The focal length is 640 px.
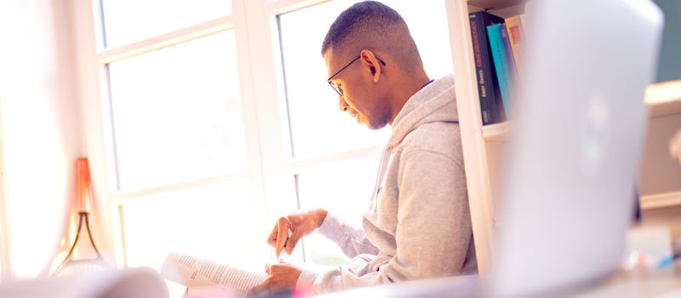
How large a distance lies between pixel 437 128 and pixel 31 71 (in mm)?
1751

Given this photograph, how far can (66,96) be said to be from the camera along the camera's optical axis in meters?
2.52

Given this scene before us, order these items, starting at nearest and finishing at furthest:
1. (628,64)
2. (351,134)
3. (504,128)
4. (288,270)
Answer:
(628,64), (504,128), (288,270), (351,134)

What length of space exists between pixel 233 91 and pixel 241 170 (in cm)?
33

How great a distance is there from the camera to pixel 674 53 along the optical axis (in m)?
1.17

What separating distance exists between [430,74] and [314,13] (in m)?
0.49

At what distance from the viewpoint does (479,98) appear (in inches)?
48.9

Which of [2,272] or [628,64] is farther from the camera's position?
[2,272]

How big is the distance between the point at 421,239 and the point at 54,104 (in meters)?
1.81

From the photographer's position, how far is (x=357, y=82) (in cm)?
169

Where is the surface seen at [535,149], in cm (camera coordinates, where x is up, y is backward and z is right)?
(0, -40, 12)

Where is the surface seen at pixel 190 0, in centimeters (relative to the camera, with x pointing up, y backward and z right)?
(57, -246, -58)

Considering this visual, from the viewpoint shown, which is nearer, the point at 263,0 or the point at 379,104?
the point at 379,104

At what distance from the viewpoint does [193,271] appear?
1544 mm

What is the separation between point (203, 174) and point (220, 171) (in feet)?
0.31

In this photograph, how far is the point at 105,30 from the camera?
8.62 feet

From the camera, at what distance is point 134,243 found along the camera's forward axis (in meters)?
2.49

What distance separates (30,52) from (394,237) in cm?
172

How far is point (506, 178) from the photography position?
1.29 ft

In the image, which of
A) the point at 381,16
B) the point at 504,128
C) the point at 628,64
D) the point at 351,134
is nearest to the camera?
the point at 628,64

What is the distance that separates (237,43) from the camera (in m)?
2.25

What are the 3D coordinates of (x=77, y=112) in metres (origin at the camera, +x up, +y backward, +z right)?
(0.14, -2.56, -1.05)

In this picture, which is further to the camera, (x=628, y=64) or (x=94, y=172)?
(x=94, y=172)
